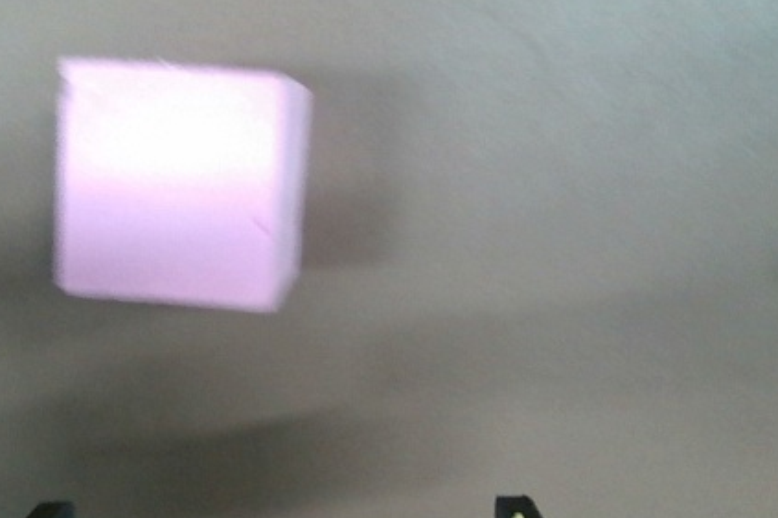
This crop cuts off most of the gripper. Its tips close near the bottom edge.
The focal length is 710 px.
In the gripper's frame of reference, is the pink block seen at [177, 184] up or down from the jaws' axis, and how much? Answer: 7.3cm up
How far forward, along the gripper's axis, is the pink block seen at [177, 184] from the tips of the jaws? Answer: approximately 3.5cm
